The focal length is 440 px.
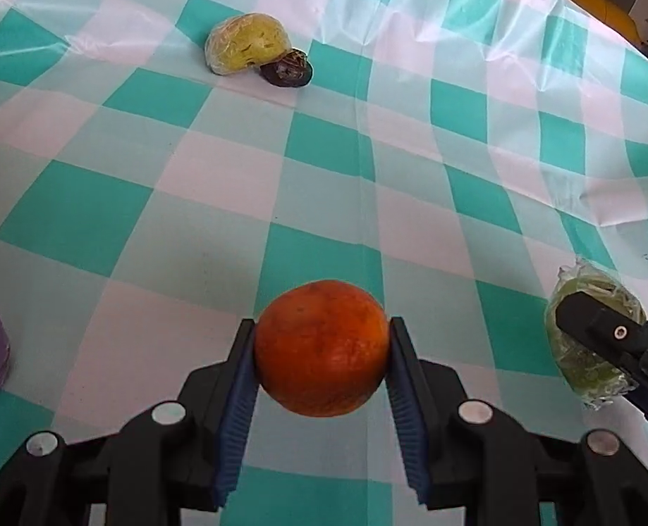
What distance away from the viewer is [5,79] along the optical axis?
205 millimetres

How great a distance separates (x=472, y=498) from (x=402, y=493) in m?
0.085

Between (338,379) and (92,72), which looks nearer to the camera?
(338,379)

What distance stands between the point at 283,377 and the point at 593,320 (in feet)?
0.407

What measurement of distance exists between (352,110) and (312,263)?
16.7 cm

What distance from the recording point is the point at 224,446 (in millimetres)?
73

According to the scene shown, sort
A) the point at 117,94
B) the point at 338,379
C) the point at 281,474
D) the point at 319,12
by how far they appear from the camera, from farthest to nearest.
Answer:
the point at 319,12
the point at 117,94
the point at 281,474
the point at 338,379

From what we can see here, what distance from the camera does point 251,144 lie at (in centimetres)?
24.3

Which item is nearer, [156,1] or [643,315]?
[643,315]

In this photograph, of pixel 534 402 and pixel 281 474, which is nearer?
pixel 281 474

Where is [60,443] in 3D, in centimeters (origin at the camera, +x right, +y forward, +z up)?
(-4.8, 6.4, -3.4)

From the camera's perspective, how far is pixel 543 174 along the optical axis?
35.8 cm

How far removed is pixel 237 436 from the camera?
8.3 centimetres

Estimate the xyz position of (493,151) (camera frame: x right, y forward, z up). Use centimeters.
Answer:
(15.0, 35.5, 9.6)

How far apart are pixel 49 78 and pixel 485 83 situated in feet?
1.224

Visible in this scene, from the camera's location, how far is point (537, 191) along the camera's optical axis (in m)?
0.340

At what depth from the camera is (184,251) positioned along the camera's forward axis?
0.578 feet

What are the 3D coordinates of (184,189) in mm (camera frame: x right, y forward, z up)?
(-67, 200, 35)

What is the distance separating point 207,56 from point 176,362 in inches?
8.99

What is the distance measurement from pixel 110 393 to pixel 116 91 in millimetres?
193

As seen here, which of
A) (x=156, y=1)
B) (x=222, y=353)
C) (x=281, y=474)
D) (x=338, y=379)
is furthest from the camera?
(x=156, y=1)

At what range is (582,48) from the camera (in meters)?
0.365

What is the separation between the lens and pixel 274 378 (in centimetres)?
10.5
